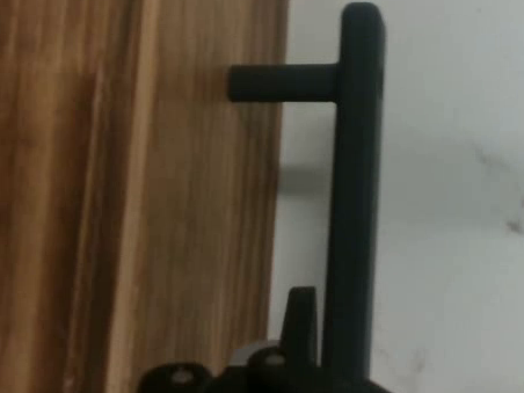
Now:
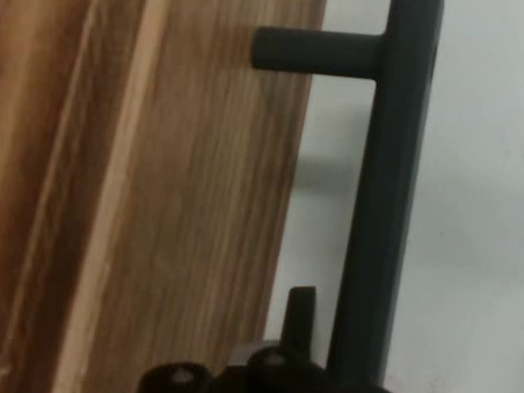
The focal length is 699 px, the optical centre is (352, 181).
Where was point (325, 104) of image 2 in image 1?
[296, 122]
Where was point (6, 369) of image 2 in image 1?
[71, 380]
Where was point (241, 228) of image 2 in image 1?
[237, 239]
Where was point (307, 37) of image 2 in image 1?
[274, 71]
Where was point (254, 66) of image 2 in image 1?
[231, 100]
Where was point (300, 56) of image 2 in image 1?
[270, 88]
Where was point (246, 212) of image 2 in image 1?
[239, 225]
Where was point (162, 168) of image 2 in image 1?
[168, 203]
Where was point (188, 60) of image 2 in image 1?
[177, 110]
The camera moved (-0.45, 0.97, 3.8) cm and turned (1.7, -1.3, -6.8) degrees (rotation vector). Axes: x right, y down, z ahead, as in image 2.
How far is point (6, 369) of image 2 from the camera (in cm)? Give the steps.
Match in image 1: (71, 380)
Lens distortion: small
With the camera's turn undone = (71, 380) rotated by (-1.7, 1.3, 6.8) degrees = (64, 367)
Disparity in x = 64 - 6 = 58 px
Pixels from centre = 64 - 352 = -288 px
Depth = (focal length * move right - pixels from centre * move ahead) / disparity = (699 * (-0.45) - (-288) * 3.8) / 58 = (-314.55 - (-1094.4)) / 58 = 779.85 / 58 = 13.4 cm
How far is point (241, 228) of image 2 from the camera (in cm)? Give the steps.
Match in image 1: (237, 239)
Lens distortion: small
With the camera's turn undone = (237, 239) rotated by (-1.7, 1.3, 6.8) degrees = (246, 247)
Disparity in y = 247 - 228 = 19 px
Pixels from centre = 247 - 181 = 66 px
Depth = (focal length * move down - pixels from centre * move ahead) / disparity = (699 * 0.97 - 66 * 3.8) / 19 = (678.03 - 250.8) / 19 = 427.23 / 19 = 22.5 cm
